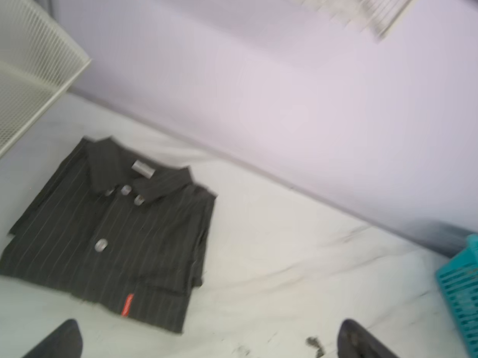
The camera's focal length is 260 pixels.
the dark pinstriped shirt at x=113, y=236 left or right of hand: Left.
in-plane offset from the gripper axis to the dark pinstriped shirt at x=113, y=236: Left: 12 cm, then down: 11 cm.
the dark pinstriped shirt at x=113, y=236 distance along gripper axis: 20 cm.
